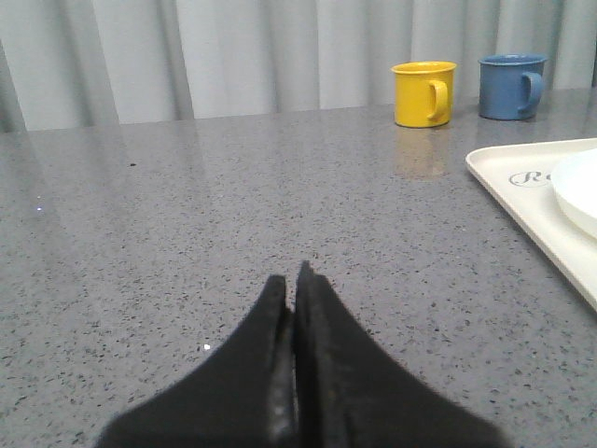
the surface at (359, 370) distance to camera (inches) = 2.8
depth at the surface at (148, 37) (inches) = 26.0
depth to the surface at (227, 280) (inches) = 11.1
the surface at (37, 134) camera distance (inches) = 27.8
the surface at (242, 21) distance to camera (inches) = 25.5
